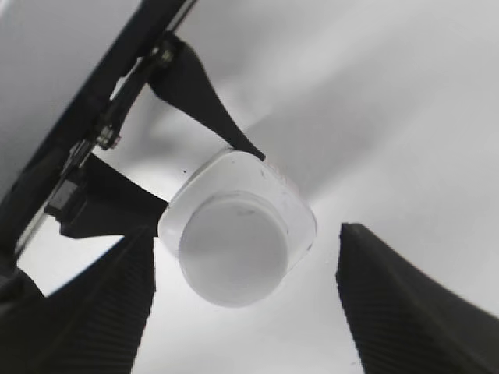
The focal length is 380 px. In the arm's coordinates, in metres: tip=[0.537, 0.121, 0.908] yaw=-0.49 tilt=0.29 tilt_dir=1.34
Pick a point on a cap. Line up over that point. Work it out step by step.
Cap: pixel (231, 248)
Going straight down, the gripper lands at: (250, 238)
Error right in the image ≈ -0.007 m
Error up in the image ≈ -0.005 m
Image right, in the arm's axes = (cos(yaw), sin(yaw)) = (cos(-0.49), sin(-0.49)) = (0.882, -0.471)
Image up, in the arm's axes = (-sin(yaw), cos(yaw)) = (0.471, 0.882)
Move = error right · image right + error up · image up = -0.007 · (0.882, -0.471) + (-0.005) · (0.471, 0.882) = (-0.009, -0.001) m
Target = tip + move = (0.537, 0.121) + (-0.009, -0.001) = (0.528, 0.120) m
Distance to move = √((-0.009)² + (-0.001)²) = 0.009 m
Lined up before moving (within 0.02 m)? 0.009 < 0.02, so yes
